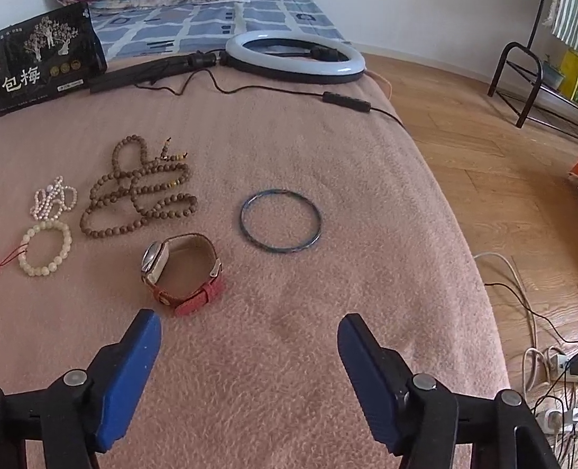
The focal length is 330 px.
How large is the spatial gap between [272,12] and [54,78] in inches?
28.83

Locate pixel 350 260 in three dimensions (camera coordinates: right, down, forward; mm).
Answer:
(51, 21, 266)

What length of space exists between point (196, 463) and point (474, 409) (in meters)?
0.162

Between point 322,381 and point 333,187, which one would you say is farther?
point 333,187

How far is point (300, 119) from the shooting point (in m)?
0.392

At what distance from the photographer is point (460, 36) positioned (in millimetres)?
1419

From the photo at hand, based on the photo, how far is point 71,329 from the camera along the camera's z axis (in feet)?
0.633

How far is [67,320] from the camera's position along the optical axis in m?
0.196

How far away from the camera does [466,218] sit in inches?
31.83

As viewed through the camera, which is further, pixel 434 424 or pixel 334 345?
pixel 334 345

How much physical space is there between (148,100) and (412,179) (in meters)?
0.363

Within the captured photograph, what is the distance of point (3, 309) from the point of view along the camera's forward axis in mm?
187

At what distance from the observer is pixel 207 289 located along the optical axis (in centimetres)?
21.5

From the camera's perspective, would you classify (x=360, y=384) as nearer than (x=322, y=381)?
Yes

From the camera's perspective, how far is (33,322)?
188 mm

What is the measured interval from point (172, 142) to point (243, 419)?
0.291m

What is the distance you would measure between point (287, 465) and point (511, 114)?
1883 millimetres

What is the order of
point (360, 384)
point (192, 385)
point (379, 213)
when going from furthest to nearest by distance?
point (379, 213) → point (192, 385) → point (360, 384)

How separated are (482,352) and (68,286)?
1.126 feet

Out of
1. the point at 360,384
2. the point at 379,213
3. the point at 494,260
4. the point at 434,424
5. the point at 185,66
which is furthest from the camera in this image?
the point at 494,260

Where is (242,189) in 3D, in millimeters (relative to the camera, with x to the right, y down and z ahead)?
(-43, -42, 301)

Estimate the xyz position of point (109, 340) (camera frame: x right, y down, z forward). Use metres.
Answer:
(-0.124, 0.076, 0.195)

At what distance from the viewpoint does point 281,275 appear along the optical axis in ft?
0.815
